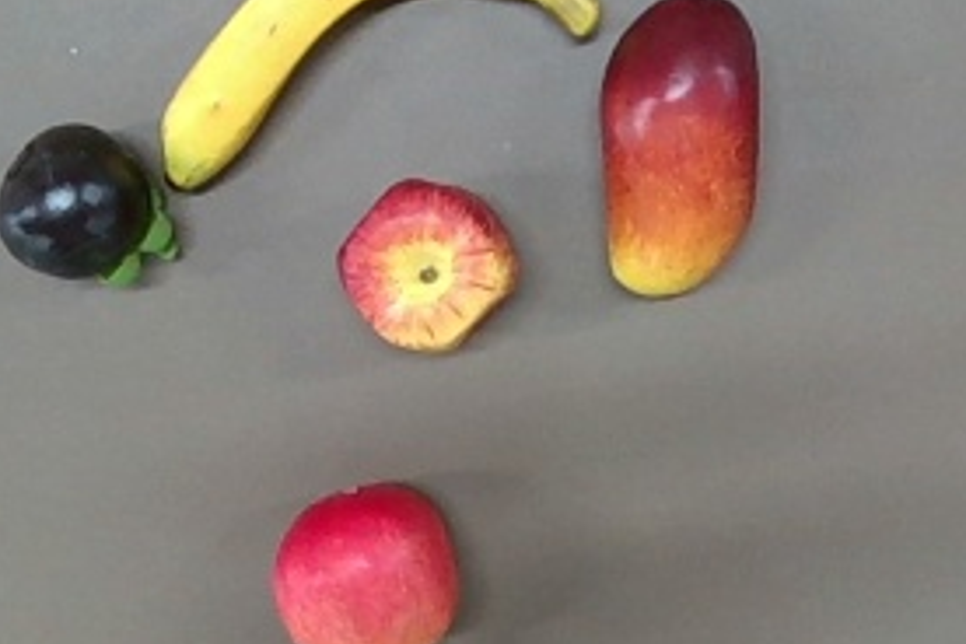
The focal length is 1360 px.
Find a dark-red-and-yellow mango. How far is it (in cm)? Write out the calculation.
Pixel: (677, 103)
Edges: (603, 141), (757, 141)
Apparent size = 757 - 603 = 154 px
True size ≈ 6.0 cm
Depth = focal length · true size / apparent size = 1360 · 6.0 / 154 = 53.0 cm
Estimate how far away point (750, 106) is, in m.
0.531
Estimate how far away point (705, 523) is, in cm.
61.1
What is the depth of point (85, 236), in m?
0.540
